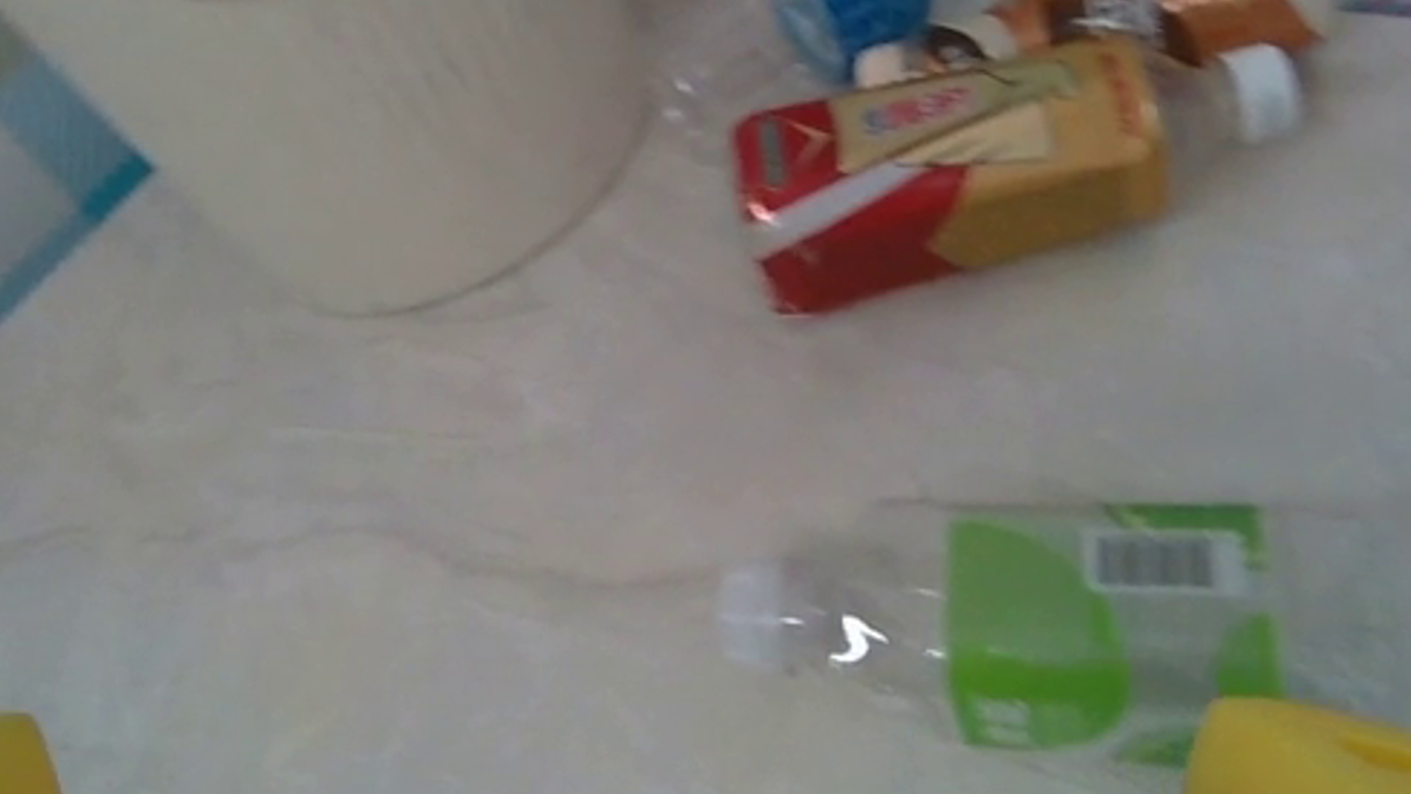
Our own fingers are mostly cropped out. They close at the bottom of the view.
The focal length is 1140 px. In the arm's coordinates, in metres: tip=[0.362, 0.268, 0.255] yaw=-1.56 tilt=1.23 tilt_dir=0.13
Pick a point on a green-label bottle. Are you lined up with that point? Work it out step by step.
Green-label bottle: at (1045, 627)
Spot straight below the gripper: below the picture
Offset right in the picture ≈ 0.049 m
Offset up in the picture ≈ 0.095 m
Picture right, in the arm's axes = (cos(yaw), sin(yaw)) = (cos(-1.56), sin(-1.56)) = (0.011, -1.000)
Picture up, in the arm's axes = (-sin(yaw), cos(yaw)) = (1.000, 0.011)
Move = offset right * picture right + offset up * picture up = 0.049 * (0.011, -1.000) + 0.095 * (1.000, 0.011) = (0.096, -0.048) m
Goal = tip + move = (0.362, 0.268) + (0.096, -0.048) = (0.458, 0.220) m
Distance to move = sqrt(0.096^2 + (-0.048)^2) = 0.107 m
Lined up (within 0.02 m)? 0.107 >= 0.02, so no
